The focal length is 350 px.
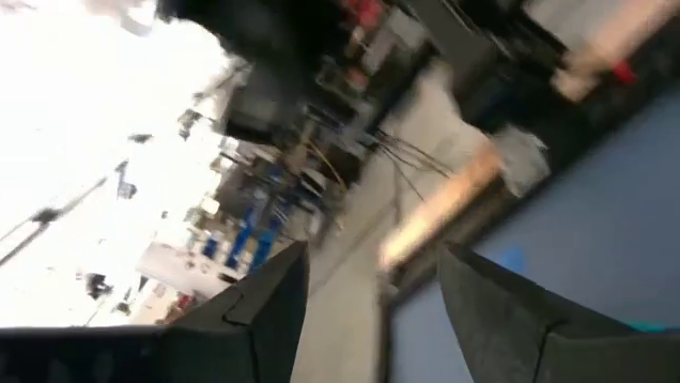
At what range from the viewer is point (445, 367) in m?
0.40

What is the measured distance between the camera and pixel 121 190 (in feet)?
14.86

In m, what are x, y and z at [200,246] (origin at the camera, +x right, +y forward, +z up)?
(-2.290, 5.676, -0.905)

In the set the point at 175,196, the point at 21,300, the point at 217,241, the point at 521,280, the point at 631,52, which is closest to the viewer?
the point at 521,280

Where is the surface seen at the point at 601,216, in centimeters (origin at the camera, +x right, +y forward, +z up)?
(24.0, 31.3, -2.3)

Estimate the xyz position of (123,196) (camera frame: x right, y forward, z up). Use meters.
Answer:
(-2.858, 4.559, -0.064)

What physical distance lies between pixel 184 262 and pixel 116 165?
2886mm

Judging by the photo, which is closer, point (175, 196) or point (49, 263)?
point (49, 263)

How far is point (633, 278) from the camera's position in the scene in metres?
0.26

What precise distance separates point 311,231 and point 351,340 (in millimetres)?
2499

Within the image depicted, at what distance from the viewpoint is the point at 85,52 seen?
303.7cm

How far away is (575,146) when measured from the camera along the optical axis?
0.36m

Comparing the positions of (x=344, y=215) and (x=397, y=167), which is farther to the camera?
(x=344, y=215)

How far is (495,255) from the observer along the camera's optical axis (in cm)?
41.2

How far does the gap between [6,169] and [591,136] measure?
3995mm

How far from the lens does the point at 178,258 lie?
5.64 meters

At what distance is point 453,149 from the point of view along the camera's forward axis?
264.8cm

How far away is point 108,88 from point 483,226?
4096 mm

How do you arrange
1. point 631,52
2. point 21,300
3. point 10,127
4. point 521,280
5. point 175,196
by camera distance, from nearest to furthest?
point 521,280, point 631,52, point 10,127, point 21,300, point 175,196

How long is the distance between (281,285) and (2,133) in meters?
3.76

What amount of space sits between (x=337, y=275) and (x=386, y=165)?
1.30 metres

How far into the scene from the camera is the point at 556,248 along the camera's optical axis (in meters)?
0.34

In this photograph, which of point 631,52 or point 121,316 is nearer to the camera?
point 631,52
